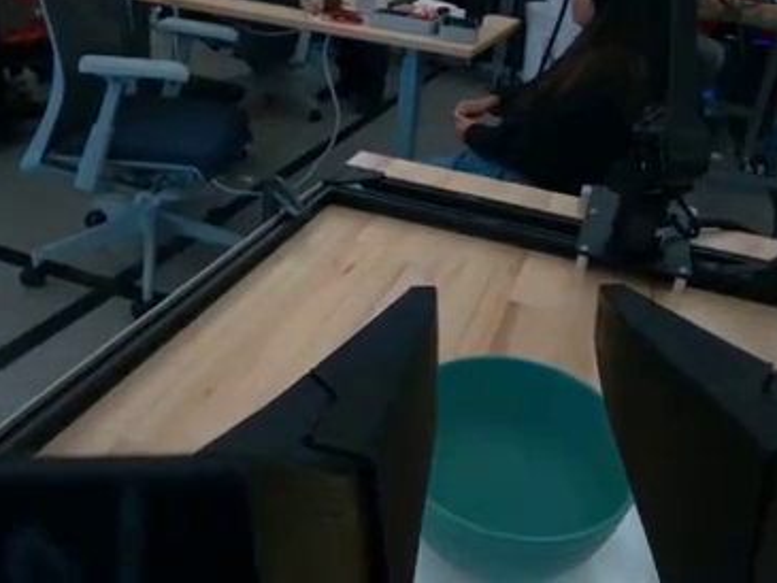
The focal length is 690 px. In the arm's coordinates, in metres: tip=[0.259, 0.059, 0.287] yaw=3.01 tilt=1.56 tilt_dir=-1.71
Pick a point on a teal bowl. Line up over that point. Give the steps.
Teal bowl: at (524, 454)
Spot straight below the gripper: below the image
Offset right in the image ≈ 0.069 m
Offset up in the image ≈ 0.278 m
Image right, in the arm's axes = (cos(yaw), sin(yaw)) = (cos(3.01), sin(3.01)) = (-0.991, 0.131)
Image up, in the arm's axes = (-sin(yaw), cos(yaw)) = (-0.131, -0.991)
Move = offset right × image right + offset up × image up = 0.069 × (-0.991, 0.131) + 0.278 × (-0.131, -0.991) = (-0.105, -0.266) m
New position = tip + move = (0.259, 0.059) + (-0.105, -0.266) = (0.154, -0.207) m
Distance to move = √((-0.105)² + (-0.266)²) = 0.286 m
Lined up before the move (within 0.02 m)? 0.286 ≥ 0.02, so no
